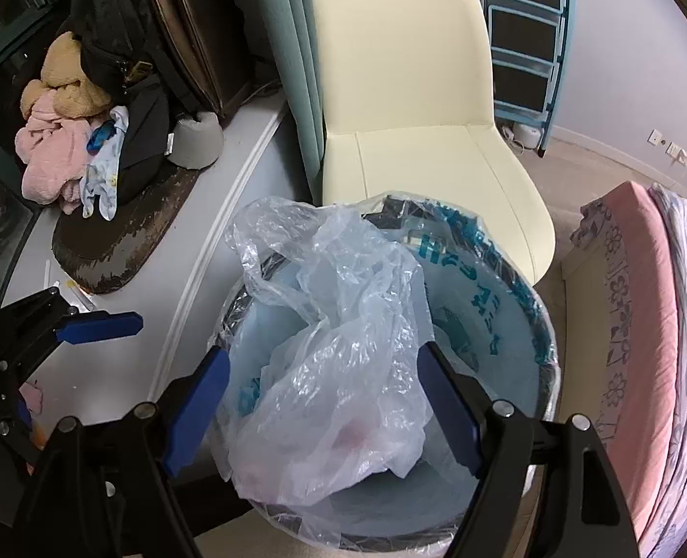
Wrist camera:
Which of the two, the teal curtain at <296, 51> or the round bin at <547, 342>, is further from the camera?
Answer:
The teal curtain
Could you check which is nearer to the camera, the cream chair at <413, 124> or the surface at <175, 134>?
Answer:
The surface at <175, 134>
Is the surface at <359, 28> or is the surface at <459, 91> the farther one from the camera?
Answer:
The surface at <459, 91>
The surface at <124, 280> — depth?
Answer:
33.9 centimeters
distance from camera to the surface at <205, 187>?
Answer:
38.9 centimeters
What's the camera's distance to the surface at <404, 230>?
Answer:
21.2 centimeters
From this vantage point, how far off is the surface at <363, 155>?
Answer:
52.6 centimeters
